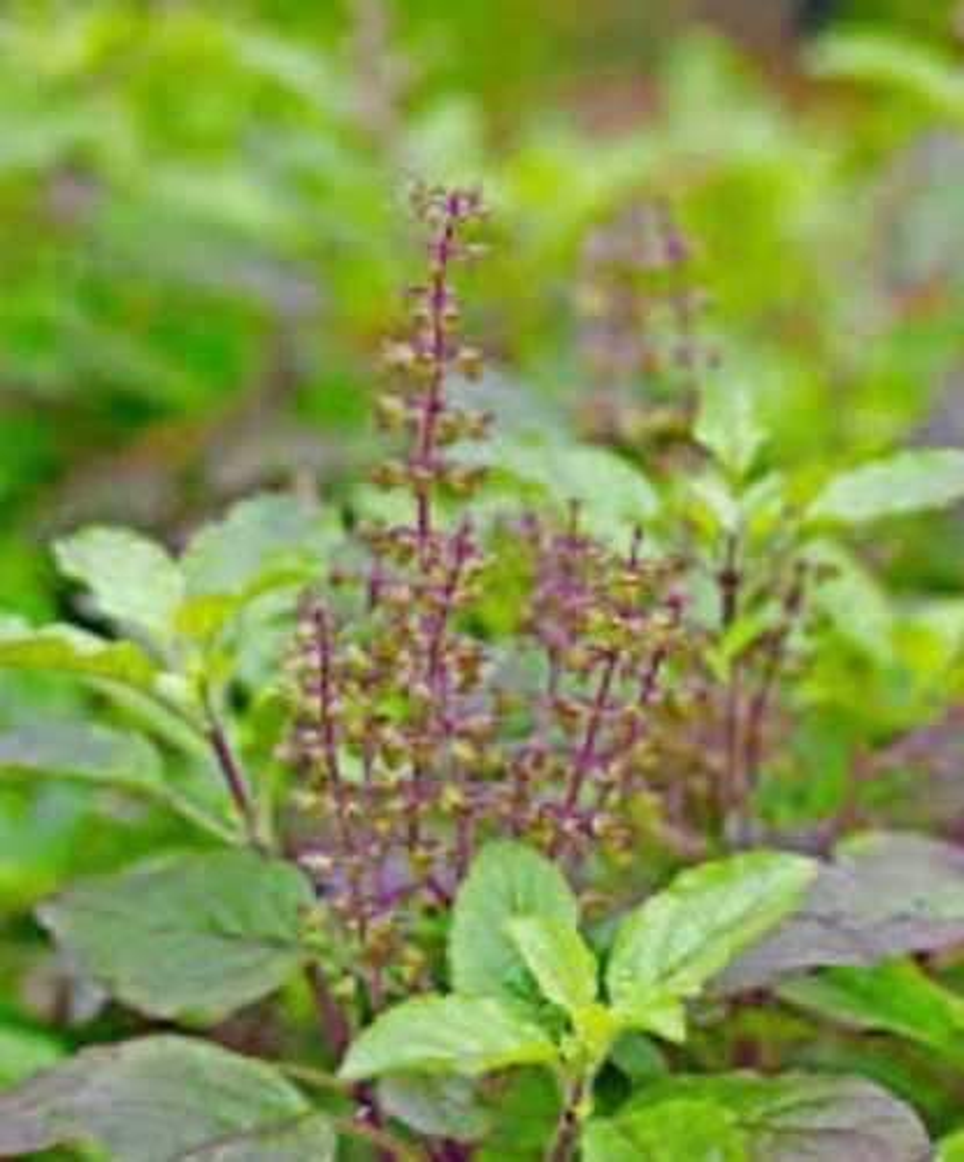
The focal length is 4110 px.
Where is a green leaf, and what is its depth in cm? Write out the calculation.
Pixel: (186, 933)
Opposite edges: (56, 937), (300, 926)
Size in the image = √((300 − 56)² + (937 − 926)²) = 244 px
True size ≈ 3.3 cm
Distance = focal length × true size ÷ size in the image = 4110 × 3.3 ÷ 244 = 55.6 cm
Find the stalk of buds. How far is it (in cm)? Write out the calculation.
Pixel: (440, 677)
Opposite edges: (419, 984), (482, 203)
Size in the image = √((482 − 419)² + (984 − 203)²) = 784 px
True size ≈ 10.1 cm
Distance = focal length × true size ÷ size in the image = 4110 × 10.1 ÷ 784 = 52.9 cm
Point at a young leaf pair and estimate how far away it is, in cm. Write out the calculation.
Pixel: (565, 977)
Opposite edges: (342, 1070), (811, 879)
Size in the image = √((811 − 342)² + (1070 − 879)²) = 506 px
True size ≈ 6.2 cm
Distance = focal length × true size ÷ size in the image = 4110 × 6.2 ÷ 506 = 50.4 cm
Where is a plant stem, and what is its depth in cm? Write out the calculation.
Pixel: (328, 1014)
Opposite edges: (312, 965), (340, 1063)
Size in the image = √((340 − 312)² + (1063 − 965)²) = 102 px
True size ≈ 1.4 cm
Distance = focal length × true size ÷ size in the image = 4110 × 1.4 ÷ 102 = 56.4 cm
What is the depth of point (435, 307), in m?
0.52
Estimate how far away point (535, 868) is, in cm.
52.2
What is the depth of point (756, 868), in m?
0.51
